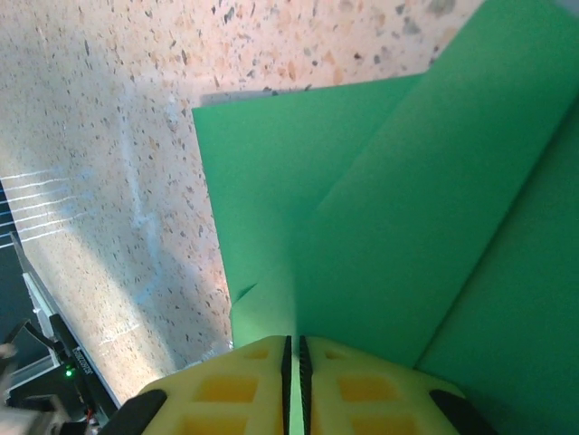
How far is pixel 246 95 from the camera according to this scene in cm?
8.2

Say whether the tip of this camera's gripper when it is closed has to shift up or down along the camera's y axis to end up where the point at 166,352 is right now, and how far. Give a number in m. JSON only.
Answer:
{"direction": "down", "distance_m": 0.033}

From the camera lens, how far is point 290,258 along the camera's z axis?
85mm

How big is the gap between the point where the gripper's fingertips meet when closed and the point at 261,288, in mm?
19

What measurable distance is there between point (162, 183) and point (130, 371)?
18.6cm

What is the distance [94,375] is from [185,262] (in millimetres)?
325

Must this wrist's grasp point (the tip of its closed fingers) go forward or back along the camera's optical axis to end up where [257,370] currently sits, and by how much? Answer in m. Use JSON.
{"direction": "back", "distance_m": 0.024}

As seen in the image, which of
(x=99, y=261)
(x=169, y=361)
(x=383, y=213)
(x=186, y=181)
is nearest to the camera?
(x=383, y=213)

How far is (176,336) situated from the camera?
0.164 m

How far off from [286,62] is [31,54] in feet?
0.657

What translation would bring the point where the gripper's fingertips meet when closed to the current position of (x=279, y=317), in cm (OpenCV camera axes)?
(-0.5, -0.9, 0.2)

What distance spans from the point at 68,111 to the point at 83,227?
0.258ft

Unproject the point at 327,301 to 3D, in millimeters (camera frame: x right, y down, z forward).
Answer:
(8, 18, 80)

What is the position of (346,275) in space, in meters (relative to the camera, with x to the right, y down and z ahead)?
(0.012, 0.011, 0.074)

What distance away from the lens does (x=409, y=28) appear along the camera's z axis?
2.08 inches

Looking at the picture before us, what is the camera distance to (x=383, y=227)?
6.5 centimetres

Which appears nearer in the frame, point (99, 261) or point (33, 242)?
point (99, 261)

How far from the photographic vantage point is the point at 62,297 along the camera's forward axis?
0.379 metres

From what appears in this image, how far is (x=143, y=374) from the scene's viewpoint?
0.753 ft

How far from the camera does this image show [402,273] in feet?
0.213

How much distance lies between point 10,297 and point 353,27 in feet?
2.440

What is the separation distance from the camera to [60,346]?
0.422 m

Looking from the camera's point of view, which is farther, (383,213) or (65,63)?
(65,63)

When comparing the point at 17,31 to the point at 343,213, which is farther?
the point at 17,31

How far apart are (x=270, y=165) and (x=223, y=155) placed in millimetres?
18

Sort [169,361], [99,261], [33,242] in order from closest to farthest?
[169,361]
[99,261]
[33,242]

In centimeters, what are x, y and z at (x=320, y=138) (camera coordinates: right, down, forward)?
(0.6, -1.6, 6.9)
